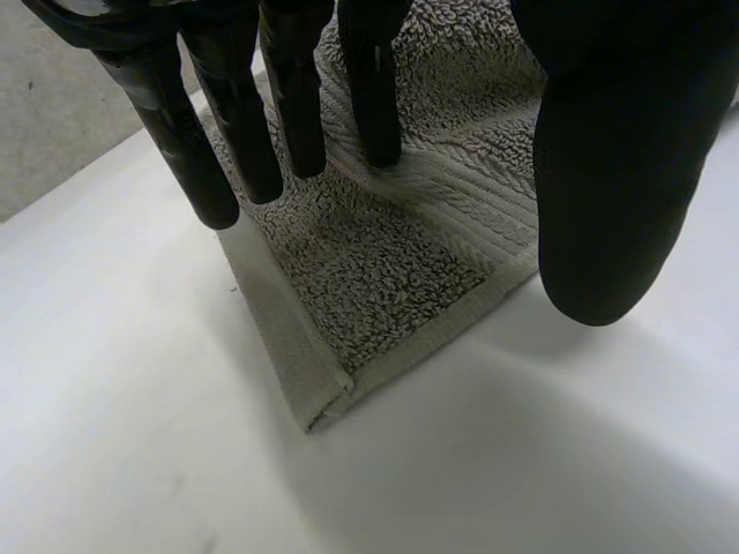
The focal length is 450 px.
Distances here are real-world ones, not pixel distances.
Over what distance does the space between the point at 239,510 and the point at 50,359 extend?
15.2 centimetres

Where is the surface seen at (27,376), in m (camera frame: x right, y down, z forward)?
(-0.164, 0.046, 0.214)

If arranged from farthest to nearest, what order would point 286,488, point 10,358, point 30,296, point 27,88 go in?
point 27,88 > point 30,296 > point 10,358 > point 286,488

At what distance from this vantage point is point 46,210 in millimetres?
458

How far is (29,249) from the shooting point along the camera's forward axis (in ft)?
1.228

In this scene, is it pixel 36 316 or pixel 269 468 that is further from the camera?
pixel 36 316

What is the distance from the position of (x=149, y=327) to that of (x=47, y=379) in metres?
0.054

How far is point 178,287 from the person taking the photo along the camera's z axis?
0.707ft

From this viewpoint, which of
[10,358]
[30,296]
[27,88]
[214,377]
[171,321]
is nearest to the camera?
[214,377]

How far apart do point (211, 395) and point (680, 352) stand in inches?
5.57

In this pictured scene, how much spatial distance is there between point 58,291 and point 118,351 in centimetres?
11.3

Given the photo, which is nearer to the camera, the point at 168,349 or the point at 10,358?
the point at 168,349

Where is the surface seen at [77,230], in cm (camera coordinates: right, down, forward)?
(-23.1, -4.0, 35.5)

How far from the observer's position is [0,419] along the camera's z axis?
0.642 ft

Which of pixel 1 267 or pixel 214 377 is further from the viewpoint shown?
pixel 1 267

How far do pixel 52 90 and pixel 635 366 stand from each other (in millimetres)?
654

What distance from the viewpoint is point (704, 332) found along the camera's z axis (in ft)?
0.350

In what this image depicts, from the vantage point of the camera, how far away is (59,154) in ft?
1.813

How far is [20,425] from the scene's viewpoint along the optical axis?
0.616 feet

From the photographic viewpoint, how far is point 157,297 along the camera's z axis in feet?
0.713

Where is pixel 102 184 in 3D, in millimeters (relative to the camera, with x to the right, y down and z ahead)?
(-260, -94, 436)

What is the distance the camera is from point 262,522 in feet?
0.394
